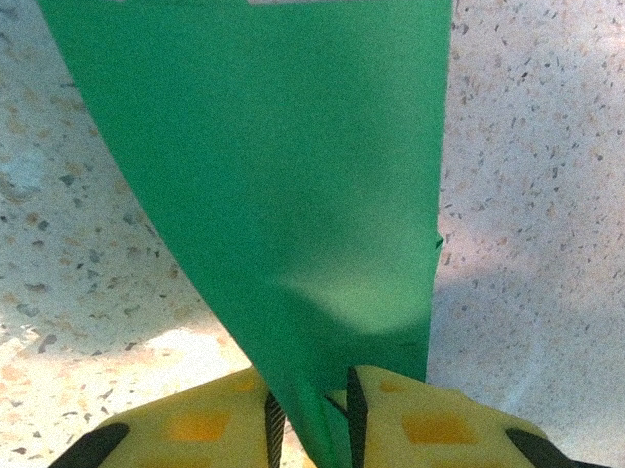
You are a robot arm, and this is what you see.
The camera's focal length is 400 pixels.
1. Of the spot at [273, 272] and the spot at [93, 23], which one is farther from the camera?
spot at [273, 272]
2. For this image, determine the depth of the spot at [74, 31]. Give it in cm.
7.0
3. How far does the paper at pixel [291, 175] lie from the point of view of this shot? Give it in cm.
9.8
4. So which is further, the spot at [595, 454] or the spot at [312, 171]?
spot at [595, 454]
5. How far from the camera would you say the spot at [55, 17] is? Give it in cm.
6.9
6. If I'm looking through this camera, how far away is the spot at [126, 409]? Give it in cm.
10.2
